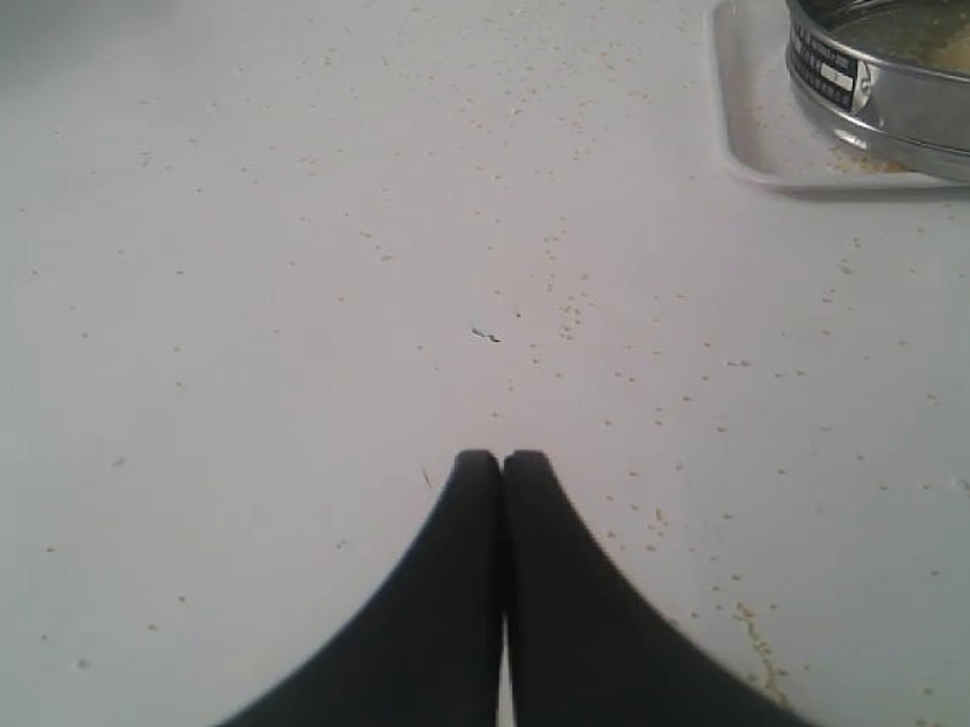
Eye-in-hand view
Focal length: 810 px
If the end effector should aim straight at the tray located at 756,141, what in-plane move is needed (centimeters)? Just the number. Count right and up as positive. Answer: 13.2, 0.0
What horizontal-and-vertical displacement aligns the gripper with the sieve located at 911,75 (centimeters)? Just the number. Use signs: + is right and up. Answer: 17.0, 3.8
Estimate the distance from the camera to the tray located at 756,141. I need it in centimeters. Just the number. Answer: 40.8
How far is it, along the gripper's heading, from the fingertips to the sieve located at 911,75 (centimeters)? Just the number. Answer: 24.3
